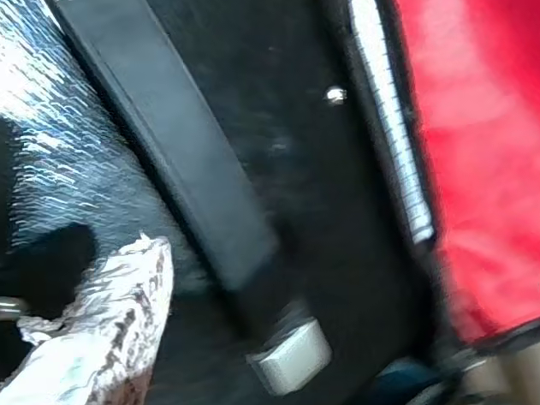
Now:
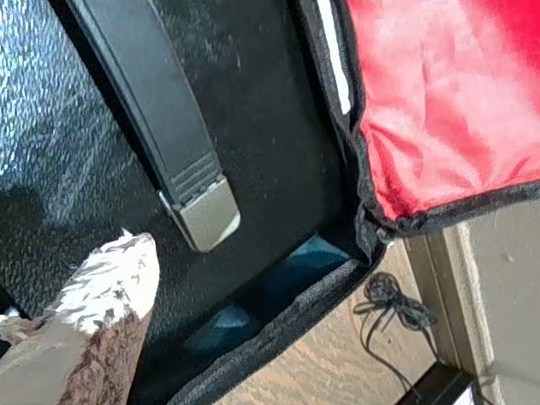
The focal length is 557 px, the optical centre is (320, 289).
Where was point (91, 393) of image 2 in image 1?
on the gripper
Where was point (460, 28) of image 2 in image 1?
[539, 150]
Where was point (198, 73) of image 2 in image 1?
[282, 224]
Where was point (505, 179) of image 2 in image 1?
out of view
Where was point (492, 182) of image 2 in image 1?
out of view
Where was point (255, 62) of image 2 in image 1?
[335, 206]
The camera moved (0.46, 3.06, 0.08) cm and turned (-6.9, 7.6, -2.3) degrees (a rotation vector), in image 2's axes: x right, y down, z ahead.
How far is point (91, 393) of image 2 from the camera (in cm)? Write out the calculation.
Match in image 1: it moves with the camera, so can't triangulate
Depth ~ 8.4 cm
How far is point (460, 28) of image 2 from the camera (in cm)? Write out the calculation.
Match in image 1: (539, 150)
Lens distortion: small
Without the rotation = (539, 150) rotated by (6.9, -7.6, 2.3) degrees = (470, 91)
Disparity in y = 91 - 28 = 63 px
Pixels from centre = 91 - 289 = -198 px
Depth = (focal length * move down - pixels from centre * move ahead) / disparity = (557 * 3.06 - (-198) * 0.08) / 63 = (1704.42 - (-15.84)) / 63 = 1720.26 / 63 = 27.3 cm
